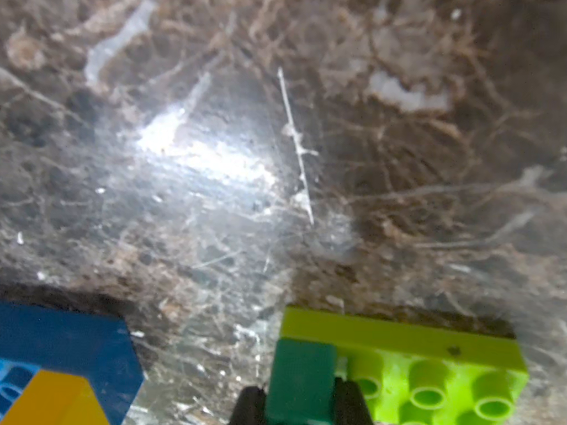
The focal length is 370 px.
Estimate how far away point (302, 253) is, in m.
0.096
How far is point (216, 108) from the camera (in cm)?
7.9
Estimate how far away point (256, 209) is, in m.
0.091
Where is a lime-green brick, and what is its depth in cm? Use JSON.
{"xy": [443, 381], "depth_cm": 9.4}
